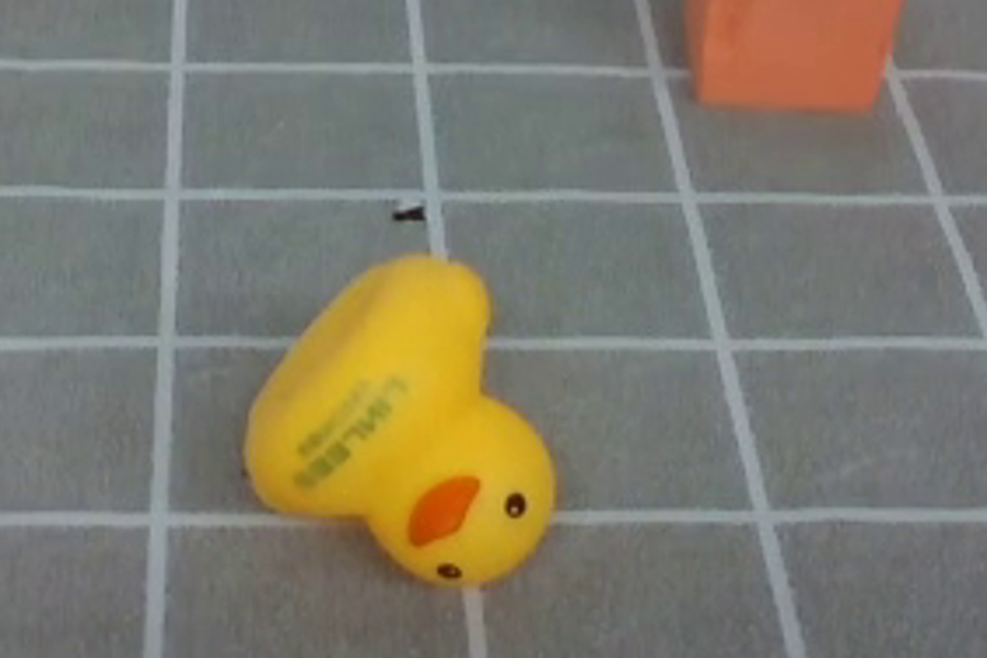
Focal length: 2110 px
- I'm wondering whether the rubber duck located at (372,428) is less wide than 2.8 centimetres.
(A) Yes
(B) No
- (B) No
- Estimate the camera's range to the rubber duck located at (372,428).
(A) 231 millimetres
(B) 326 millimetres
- (B) 326 millimetres
